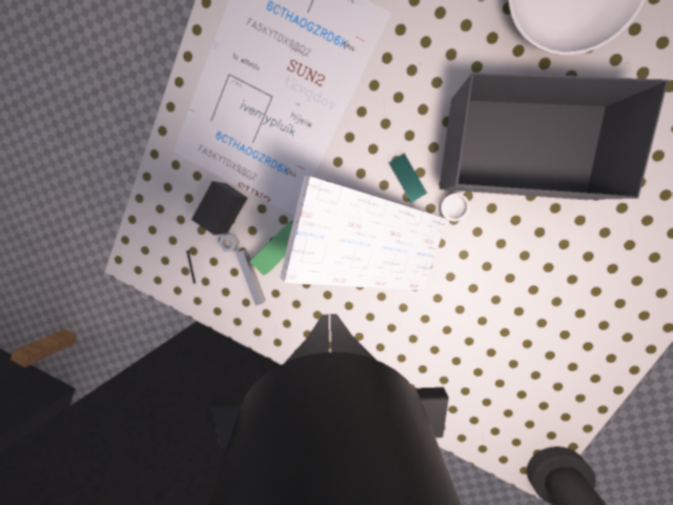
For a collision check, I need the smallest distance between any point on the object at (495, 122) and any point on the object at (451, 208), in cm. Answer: 0.5 cm.
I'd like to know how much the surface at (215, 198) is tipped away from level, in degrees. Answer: 0°.
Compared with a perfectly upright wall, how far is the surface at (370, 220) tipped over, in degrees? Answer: 51°.
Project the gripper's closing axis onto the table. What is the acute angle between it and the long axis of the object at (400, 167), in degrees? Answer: 60°.
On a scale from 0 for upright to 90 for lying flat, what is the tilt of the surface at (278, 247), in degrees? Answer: 90°.
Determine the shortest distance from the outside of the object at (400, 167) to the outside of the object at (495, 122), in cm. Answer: 1.7 cm.
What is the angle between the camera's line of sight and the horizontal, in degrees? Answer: 79°.
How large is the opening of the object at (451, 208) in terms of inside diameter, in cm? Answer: 3.2 cm.
